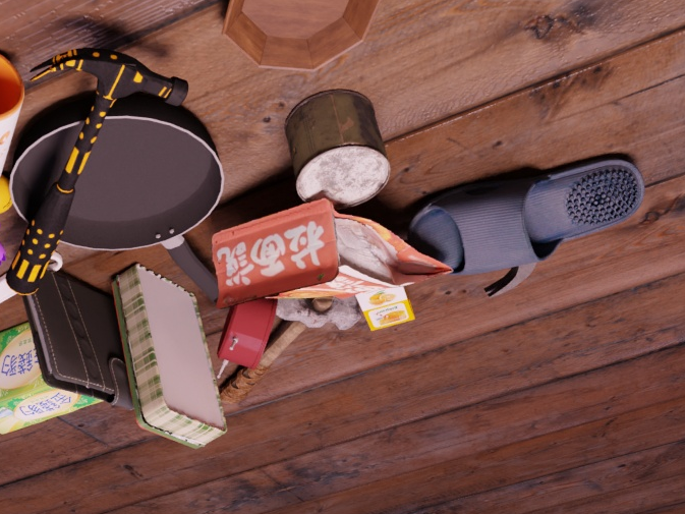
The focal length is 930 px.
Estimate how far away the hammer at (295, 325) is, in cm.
126.8
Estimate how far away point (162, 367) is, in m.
1.045
